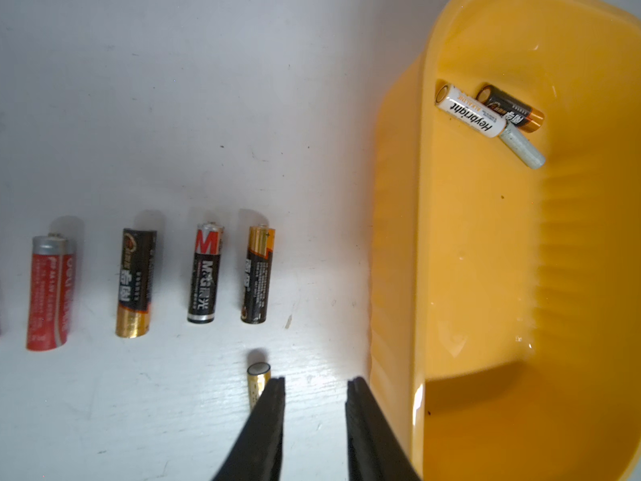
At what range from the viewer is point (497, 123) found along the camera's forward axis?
17.8 cm

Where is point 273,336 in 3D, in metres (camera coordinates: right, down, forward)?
(-0.028, 0.053, 0.161)

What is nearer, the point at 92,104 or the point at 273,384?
the point at 273,384

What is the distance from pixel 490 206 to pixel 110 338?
0.25 metres

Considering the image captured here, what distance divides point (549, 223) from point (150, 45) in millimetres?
277

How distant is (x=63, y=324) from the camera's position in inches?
4.88

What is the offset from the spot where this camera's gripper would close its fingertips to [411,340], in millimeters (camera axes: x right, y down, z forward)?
(39, -10, 18)

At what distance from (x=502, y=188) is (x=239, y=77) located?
0.19m

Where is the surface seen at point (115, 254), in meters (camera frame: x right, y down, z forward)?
(-0.104, 0.007, 0.136)

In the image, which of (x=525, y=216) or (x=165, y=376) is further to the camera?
(x=525, y=216)

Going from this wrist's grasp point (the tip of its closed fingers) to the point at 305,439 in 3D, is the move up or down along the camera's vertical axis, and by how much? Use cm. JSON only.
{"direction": "down", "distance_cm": 6.7}

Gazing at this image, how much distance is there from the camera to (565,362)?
19.2cm

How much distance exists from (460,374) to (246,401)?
15.0cm

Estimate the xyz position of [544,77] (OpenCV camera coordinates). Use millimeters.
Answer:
(147, -100, 176)

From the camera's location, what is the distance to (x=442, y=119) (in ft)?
0.59

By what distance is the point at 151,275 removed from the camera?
0.13 m

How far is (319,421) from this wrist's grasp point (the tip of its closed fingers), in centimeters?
9.6

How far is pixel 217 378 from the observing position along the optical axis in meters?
0.15

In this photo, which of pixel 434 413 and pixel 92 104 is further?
pixel 434 413

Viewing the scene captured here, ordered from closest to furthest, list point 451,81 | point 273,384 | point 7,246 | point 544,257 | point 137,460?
point 273,384
point 7,246
point 137,460
point 451,81
point 544,257

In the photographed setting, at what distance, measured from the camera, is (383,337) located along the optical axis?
150 millimetres

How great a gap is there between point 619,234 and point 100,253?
0.30 metres

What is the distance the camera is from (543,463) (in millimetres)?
174

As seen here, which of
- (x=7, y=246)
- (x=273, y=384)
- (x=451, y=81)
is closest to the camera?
(x=273, y=384)

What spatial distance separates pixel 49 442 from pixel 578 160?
1.137 feet

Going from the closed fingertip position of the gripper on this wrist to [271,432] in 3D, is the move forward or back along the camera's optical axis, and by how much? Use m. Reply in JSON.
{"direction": "back", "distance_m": 0.025}

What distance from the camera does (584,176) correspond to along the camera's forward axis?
0.600 ft
